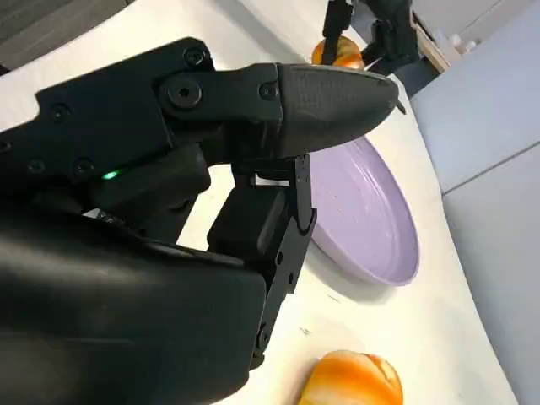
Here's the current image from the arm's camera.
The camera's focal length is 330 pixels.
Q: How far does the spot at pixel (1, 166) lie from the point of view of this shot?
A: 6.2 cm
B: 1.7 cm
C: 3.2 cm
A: A
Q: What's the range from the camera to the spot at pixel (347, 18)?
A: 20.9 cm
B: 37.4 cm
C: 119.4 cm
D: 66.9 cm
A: B
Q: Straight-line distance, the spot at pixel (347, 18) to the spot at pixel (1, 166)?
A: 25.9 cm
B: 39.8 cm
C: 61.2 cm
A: B
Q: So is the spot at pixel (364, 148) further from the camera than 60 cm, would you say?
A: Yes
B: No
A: B
